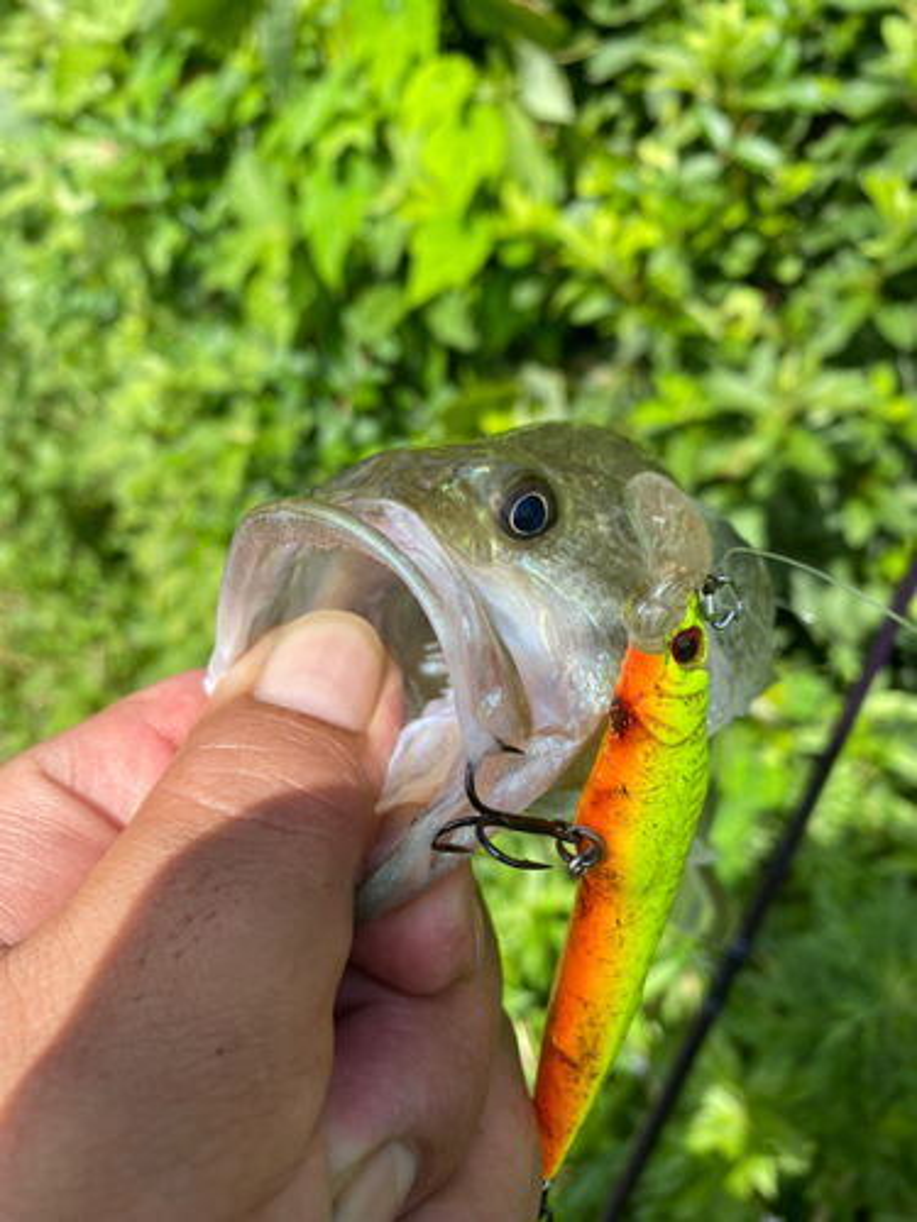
Relative to the camera, the treble hook at (529, 827) sits at a depth of 13.6 centimetres.
The actual distance between the treble hook at (529, 827) and the fishing lure at (629, 873) is close to 1.3 centimetres.
The estimated distance from point (500, 795) to point (233, 834) is 3.0 centimetres.
Of the fishing lure and point (52, 773), the lower depth value goes to the fishing lure.
Depth comparison of point (485, 480) and point (233, 834): the farther is point (485, 480).
From the viewpoint of this photo, point (500, 795) is 14.3 centimetres away.
A straight line from point (52, 773) to point (485, 480) would be 7.4 centimetres long.
